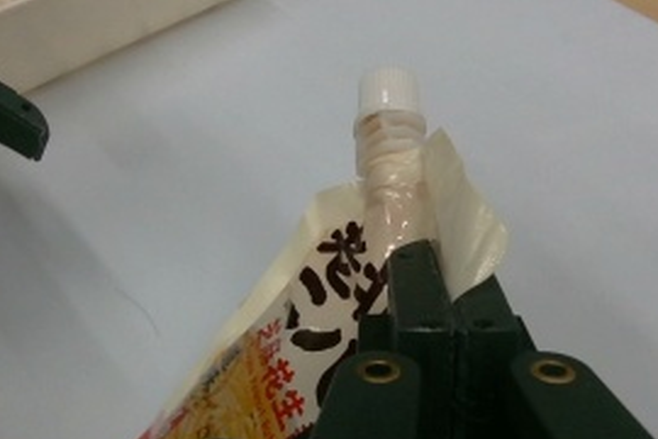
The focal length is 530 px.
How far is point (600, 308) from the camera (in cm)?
21.8
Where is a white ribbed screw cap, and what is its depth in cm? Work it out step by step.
Pixel: (388, 91)
Endpoints: (359, 95), (417, 88)
Size in pixels = √((417 - 359)² + (95 - 88)²) = 58 px
Physical size ≈ 1.6 cm
Distance = focal length × physical size / size in pixels = 530 × 1.6 / 58 = 14.6 cm
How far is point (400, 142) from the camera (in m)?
0.135
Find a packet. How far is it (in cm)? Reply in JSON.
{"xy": [249, 401], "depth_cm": 11.4}
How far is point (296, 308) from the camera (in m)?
0.126
